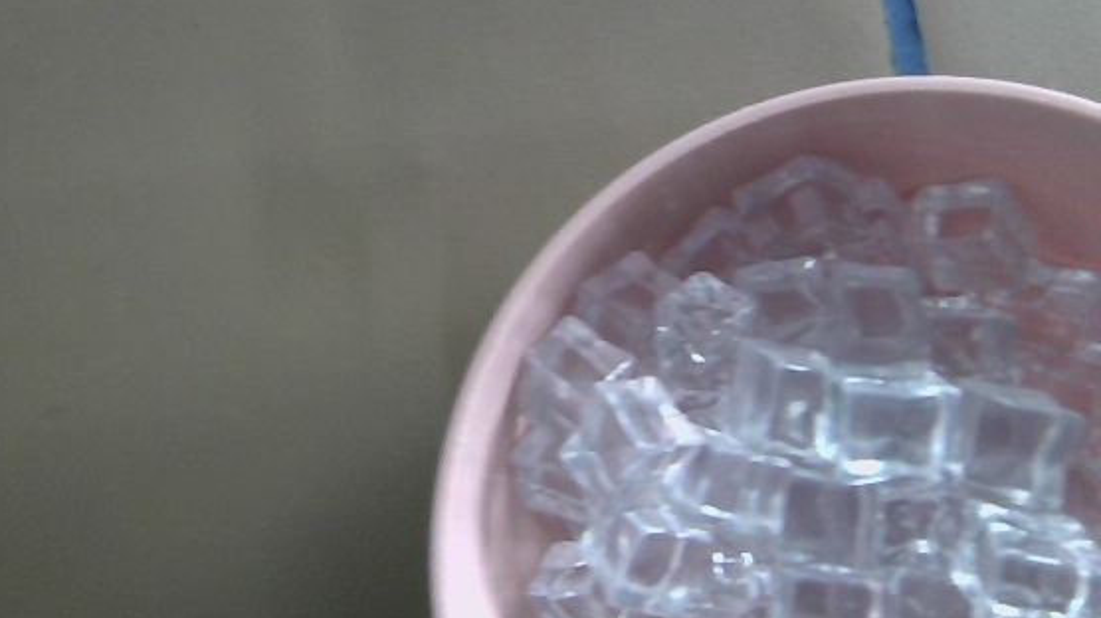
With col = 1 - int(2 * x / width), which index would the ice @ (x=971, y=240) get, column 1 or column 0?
Column 0
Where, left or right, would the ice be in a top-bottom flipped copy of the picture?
Right
